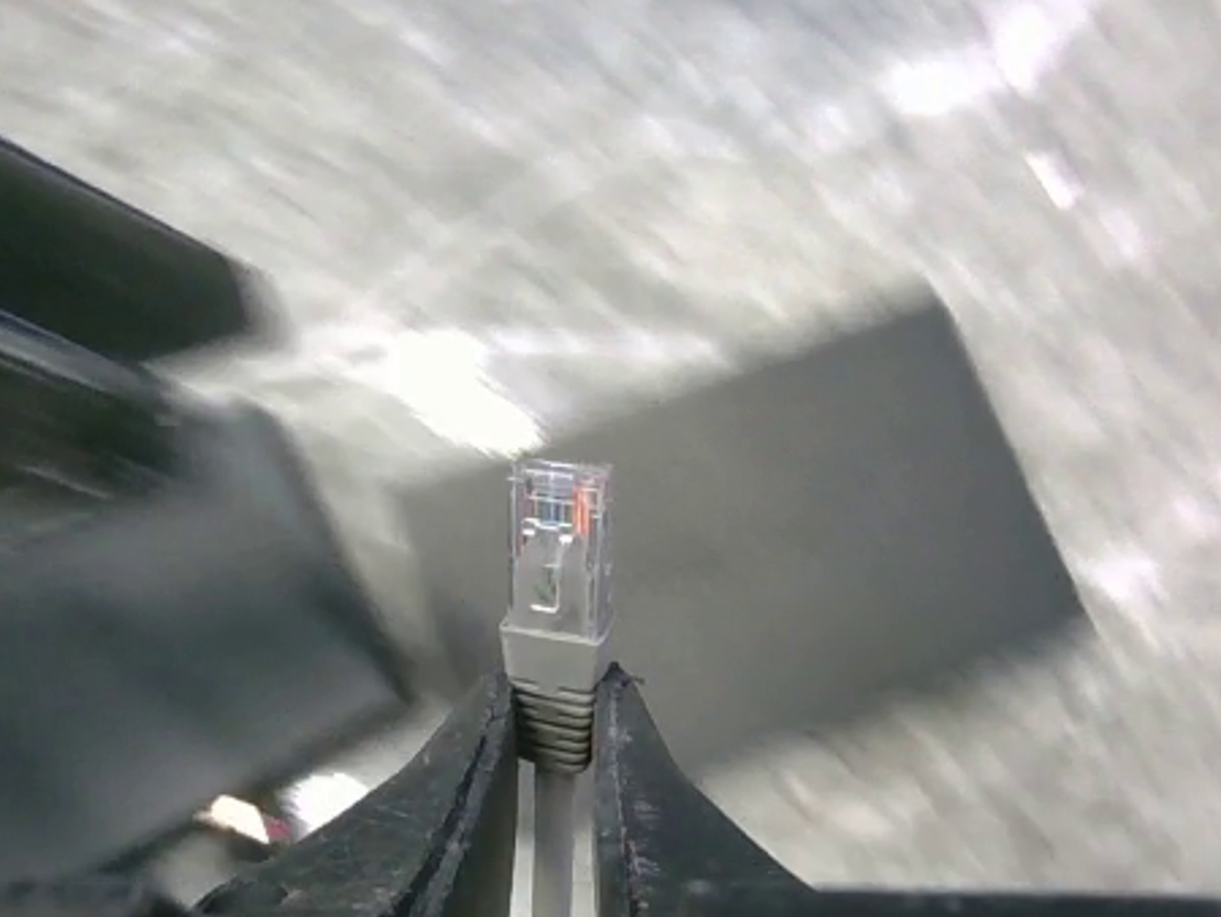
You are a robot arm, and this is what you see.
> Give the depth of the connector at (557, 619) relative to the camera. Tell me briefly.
Roughly 13.3 cm.
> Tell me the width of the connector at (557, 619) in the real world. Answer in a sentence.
I'd estimate 1.3 cm.
